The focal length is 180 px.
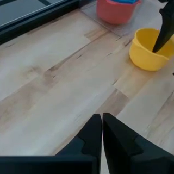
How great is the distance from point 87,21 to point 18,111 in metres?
0.246

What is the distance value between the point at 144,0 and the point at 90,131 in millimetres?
500

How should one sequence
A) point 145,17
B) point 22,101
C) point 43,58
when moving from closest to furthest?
point 22,101, point 43,58, point 145,17

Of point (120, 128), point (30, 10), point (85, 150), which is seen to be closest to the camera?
point (85, 150)

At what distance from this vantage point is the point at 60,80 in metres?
0.282

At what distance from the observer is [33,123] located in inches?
9.17

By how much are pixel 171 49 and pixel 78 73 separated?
0.169m

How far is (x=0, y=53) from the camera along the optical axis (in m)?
0.294

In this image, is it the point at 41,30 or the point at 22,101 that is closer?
the point at 22,101

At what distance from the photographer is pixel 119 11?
1.150 feet

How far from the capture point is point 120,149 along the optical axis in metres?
0.068

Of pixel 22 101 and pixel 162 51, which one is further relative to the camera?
pixel 162 51

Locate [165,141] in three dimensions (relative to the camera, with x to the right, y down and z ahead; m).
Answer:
(0.112, 0.078, 0.249)

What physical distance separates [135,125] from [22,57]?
0.693 feet

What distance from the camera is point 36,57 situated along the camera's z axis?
301mm

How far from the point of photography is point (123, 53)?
1.127ft

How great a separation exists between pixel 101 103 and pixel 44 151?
0.107 metres

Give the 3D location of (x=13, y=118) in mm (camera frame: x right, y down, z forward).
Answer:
(-98, 42, 232)

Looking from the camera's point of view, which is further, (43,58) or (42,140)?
(43,58)

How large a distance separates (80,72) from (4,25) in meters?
0.160

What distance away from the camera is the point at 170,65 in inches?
13.64

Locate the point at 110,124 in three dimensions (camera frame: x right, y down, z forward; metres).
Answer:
(0.011, 0.018, 0.087)

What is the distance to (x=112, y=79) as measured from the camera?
30.0 centimetres
